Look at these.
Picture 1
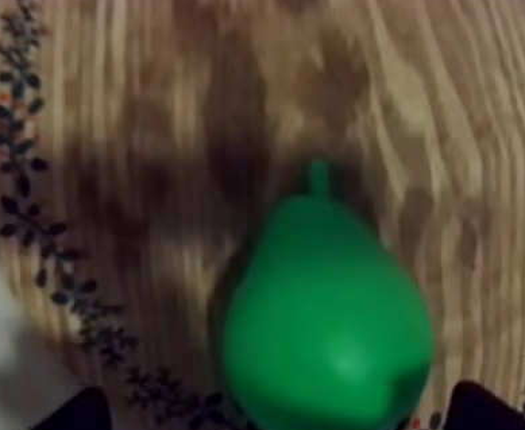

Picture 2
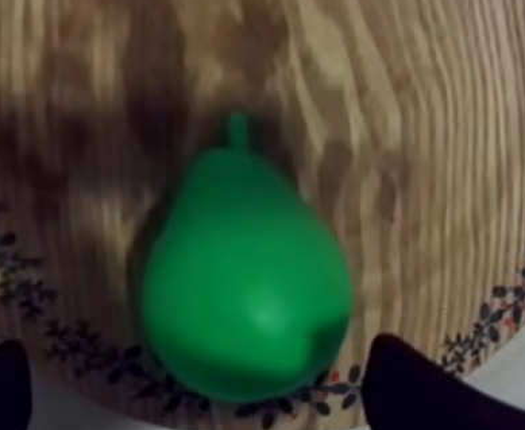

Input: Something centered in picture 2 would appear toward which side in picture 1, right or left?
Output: right
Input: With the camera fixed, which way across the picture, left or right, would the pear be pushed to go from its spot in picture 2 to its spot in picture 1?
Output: right
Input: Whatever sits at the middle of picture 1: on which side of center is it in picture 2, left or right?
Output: left
